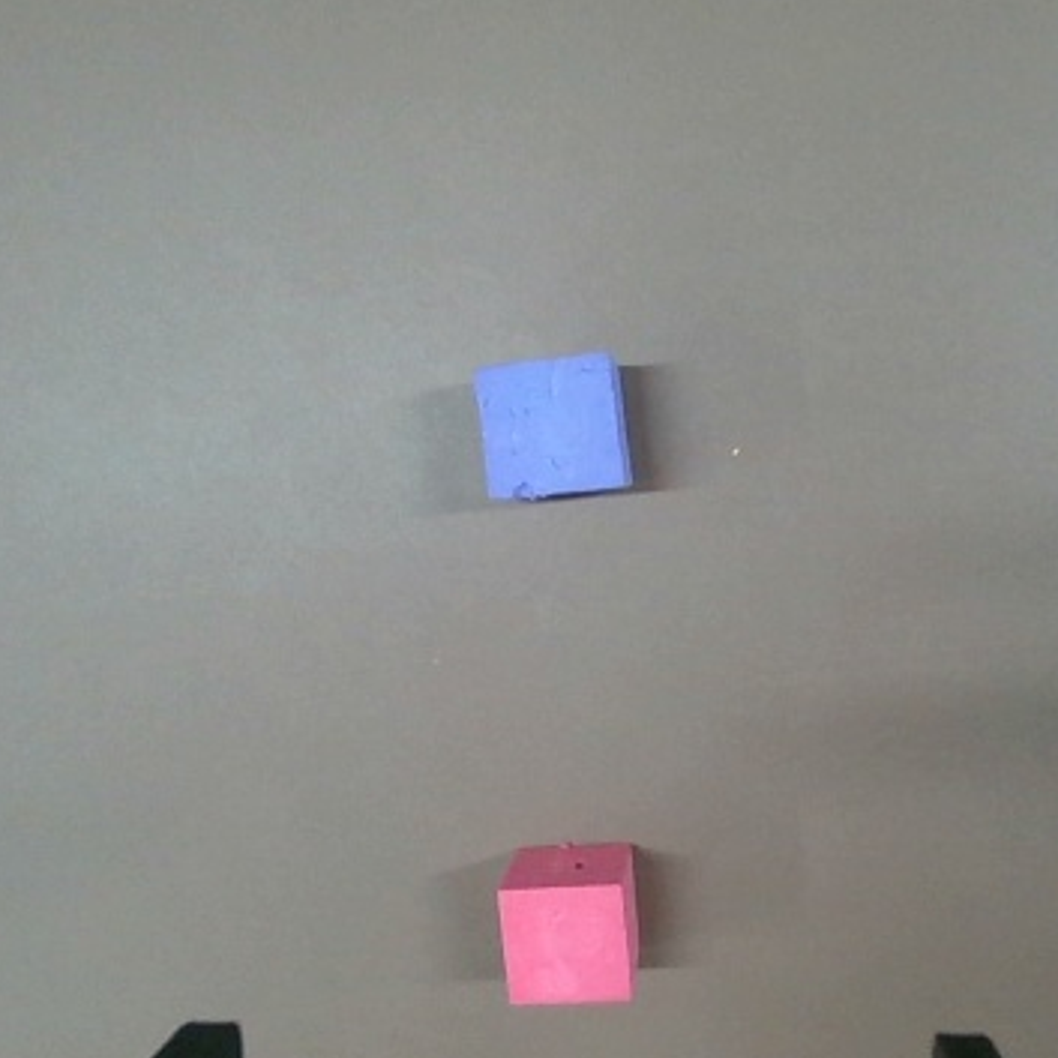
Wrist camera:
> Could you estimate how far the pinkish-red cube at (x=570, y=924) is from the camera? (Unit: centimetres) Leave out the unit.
55.2
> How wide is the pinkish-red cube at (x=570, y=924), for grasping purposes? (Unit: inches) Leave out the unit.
2.6
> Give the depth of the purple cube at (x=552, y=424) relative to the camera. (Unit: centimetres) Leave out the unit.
51.4
